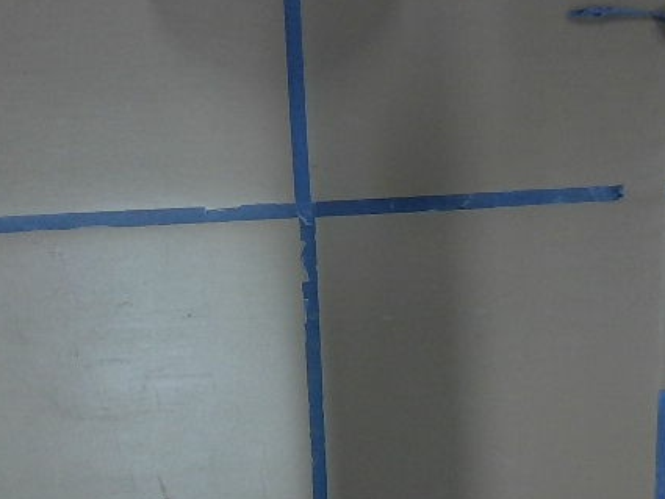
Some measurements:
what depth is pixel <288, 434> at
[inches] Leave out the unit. 19.2
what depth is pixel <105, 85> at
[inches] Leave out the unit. 17.4
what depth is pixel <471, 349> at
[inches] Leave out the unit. 19.1
